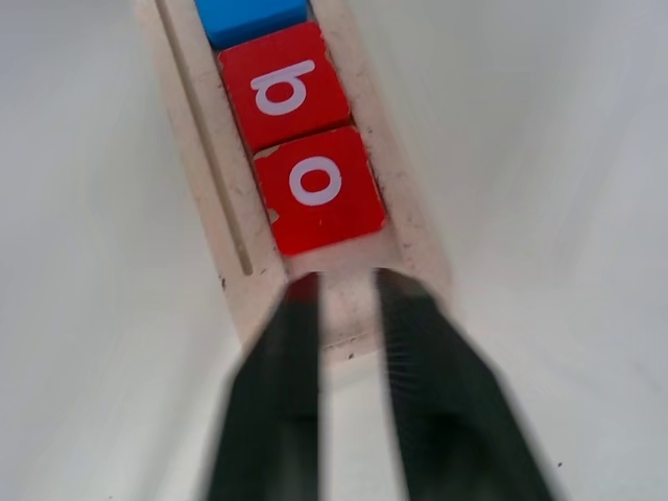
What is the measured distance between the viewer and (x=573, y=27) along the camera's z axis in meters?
0.147

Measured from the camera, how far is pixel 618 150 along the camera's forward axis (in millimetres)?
141

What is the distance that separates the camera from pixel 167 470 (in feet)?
0.437

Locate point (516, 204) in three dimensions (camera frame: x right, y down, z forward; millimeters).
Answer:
(63, -15, 138)

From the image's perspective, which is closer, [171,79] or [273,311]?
[273,311]

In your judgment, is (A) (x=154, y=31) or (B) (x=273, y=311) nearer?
(B) (x=273, y=311)

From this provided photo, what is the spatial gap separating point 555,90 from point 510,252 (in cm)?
6.1

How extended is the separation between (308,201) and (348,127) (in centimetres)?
2.3

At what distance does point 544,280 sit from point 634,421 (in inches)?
2.06

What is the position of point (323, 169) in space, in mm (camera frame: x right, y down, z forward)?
(-1, -21, 109)

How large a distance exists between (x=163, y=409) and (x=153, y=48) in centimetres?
11.6

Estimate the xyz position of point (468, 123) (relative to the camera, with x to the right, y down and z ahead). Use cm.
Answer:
(4.8, -4.4, 14.2)

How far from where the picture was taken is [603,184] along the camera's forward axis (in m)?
0.139

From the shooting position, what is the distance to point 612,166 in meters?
0.140

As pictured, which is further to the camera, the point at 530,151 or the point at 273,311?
the point at 530,151

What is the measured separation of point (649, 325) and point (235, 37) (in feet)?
0.526

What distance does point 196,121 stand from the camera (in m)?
0.120

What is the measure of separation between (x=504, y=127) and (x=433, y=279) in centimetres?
6.6

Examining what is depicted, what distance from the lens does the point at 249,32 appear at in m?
0.123

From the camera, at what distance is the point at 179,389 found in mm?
137

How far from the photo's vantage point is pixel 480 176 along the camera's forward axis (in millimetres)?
139
